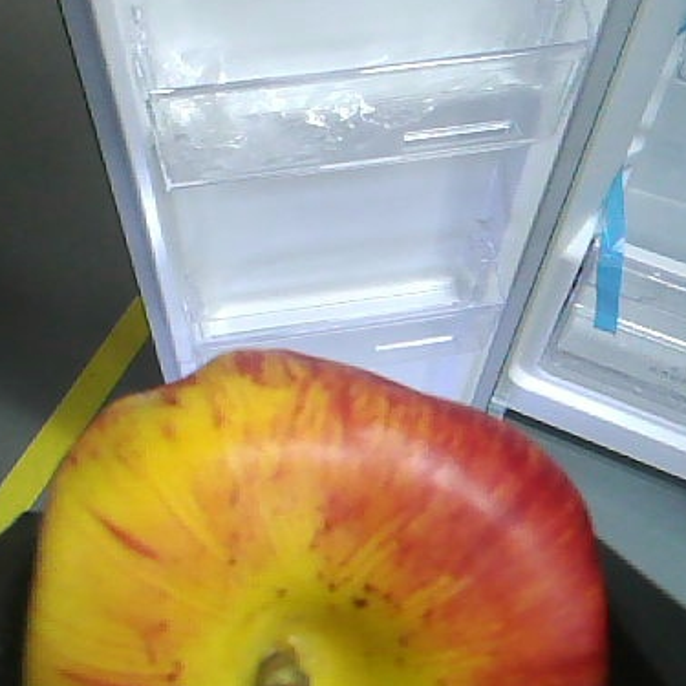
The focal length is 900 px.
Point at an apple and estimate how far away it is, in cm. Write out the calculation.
Pixel: (319, 602)
Opposite edges: (33, 587), (602, 587)
Apparent size = 602 - 33 = 569 px
True size ≈ 6.0 cm
Depth = focal length × true size / apparent size = 900 × 6.0 / 569 = 9.5 cm
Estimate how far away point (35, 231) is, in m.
1.477
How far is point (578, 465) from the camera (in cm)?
124.9
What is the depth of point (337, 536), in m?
0.096
